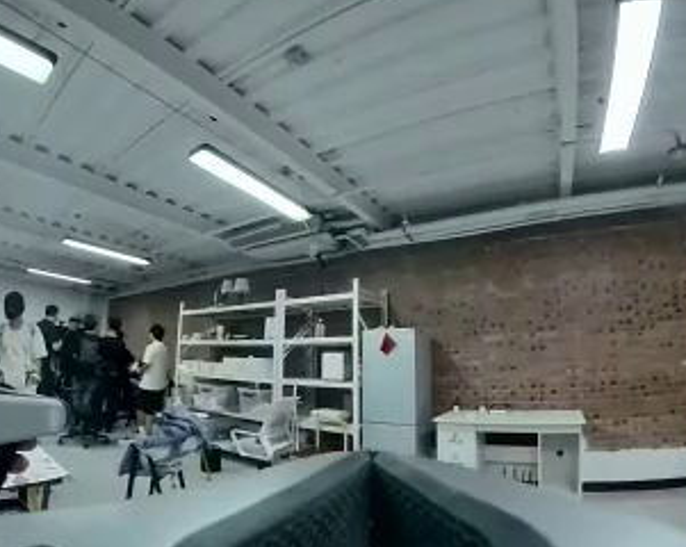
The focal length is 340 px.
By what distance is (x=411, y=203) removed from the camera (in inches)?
145.62

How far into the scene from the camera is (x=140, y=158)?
9.579 feet

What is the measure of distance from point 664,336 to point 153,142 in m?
4.755

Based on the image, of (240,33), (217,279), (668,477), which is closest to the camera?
(240,33)

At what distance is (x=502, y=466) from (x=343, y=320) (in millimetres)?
2334

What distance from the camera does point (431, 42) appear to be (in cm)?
170.8

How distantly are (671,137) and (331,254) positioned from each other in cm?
370.3

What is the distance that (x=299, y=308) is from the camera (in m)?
4.116

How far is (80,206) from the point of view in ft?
12.441

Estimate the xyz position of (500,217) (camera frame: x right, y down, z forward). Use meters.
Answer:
(1.459, -0.534, 3.003)

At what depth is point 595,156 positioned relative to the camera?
249.2 centimetres

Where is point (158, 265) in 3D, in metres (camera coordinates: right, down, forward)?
(-3.171, -0.151, 5.635)

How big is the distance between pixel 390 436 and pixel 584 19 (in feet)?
10.824

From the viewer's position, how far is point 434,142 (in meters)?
2.623

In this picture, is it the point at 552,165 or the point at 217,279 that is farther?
the point at 217,279

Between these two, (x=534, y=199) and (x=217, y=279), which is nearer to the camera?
(x=534, y=199)

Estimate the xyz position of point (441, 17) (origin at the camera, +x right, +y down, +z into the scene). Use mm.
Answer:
(487, -1357, 1540)

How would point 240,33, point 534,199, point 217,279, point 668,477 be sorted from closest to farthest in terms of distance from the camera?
1. point 240,33
2. point 668,477
3. point 534,199
4. point 217,279

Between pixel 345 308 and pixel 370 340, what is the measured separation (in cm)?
92.6

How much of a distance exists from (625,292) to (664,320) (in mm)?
438

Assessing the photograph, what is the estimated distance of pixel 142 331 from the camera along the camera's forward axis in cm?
611.9

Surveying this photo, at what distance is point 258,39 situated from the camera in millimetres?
1764

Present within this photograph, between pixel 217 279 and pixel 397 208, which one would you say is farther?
pixel 217 279
